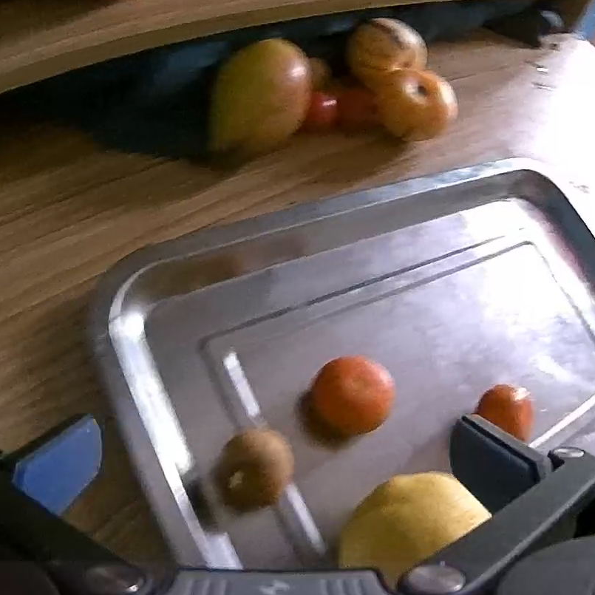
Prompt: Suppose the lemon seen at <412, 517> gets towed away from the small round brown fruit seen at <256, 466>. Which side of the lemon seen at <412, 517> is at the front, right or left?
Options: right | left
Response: right

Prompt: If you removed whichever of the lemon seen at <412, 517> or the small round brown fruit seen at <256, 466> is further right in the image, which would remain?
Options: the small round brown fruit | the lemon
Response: the small round brown fruit

